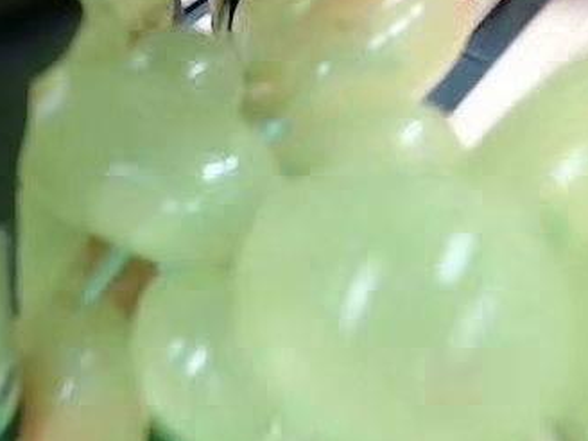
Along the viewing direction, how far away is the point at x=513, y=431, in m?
0.090 m.
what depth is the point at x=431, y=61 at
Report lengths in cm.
12.2 cm.
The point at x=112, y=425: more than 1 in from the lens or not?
Yes.
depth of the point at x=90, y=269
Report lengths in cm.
9.1 cm.
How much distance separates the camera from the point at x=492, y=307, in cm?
8.9 cm.
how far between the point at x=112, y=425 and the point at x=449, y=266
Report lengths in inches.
2.2 in.
